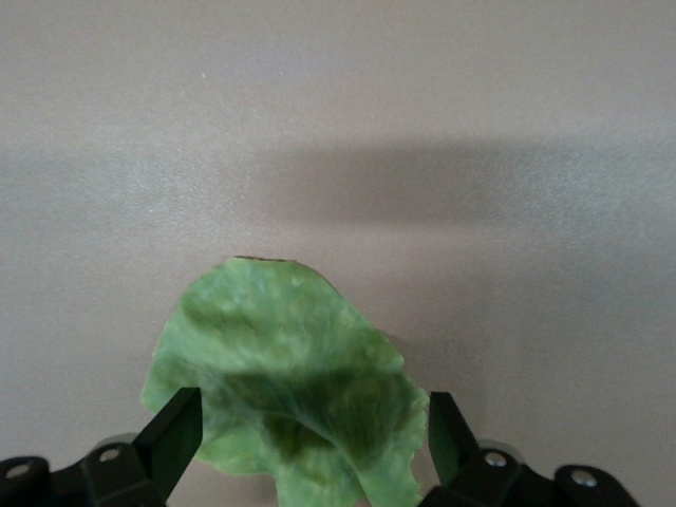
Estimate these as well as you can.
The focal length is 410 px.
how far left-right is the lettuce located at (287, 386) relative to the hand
left: 0.010 m
